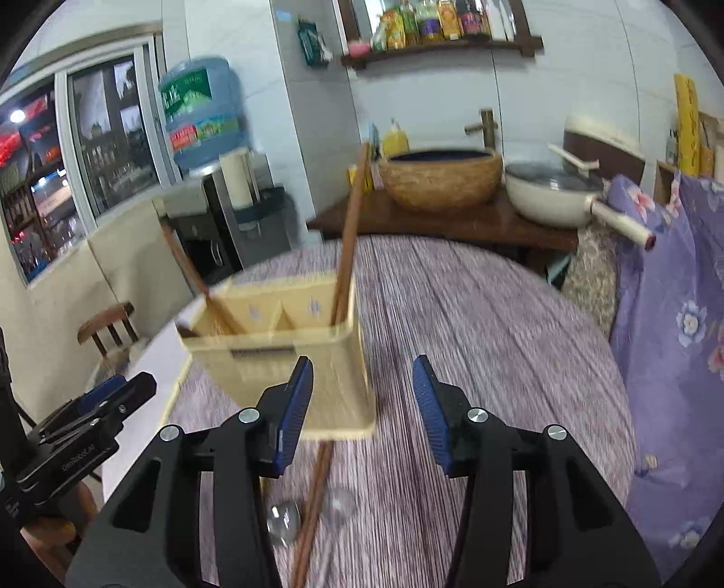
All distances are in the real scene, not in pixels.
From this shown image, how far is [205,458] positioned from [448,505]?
220 millimetres

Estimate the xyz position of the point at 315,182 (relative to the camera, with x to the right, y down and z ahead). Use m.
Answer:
(-0.160, -0.367, 0.880)

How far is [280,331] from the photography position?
0.23 meters

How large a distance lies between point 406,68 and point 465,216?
0.68 meters

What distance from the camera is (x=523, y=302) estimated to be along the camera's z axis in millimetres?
379

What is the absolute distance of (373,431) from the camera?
260 mm

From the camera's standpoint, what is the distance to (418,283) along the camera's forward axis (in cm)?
46.5

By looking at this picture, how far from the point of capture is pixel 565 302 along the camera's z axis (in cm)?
35.5

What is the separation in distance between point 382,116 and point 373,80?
0.16 meters

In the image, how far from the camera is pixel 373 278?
1.651 ft

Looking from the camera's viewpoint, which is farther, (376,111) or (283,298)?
(376,111)

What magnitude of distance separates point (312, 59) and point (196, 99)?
0.40m

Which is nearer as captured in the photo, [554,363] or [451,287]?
[554,363]

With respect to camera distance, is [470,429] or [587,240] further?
[587,240]

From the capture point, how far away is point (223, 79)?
620 millimetres

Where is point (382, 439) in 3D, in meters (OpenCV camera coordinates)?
(0.020, 0.149, 0.253)

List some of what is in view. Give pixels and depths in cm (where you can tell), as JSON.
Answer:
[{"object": "white pan", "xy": [552, 195], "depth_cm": 48.3}, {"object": "spoon", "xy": [283, 520], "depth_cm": 17.4}, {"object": "purple floral cloth", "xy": [670, 317]}, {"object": "woven basin", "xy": [441, 181], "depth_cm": 63.5}, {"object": "holder", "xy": [290, 362]}]

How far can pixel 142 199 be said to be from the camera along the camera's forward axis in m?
0.76
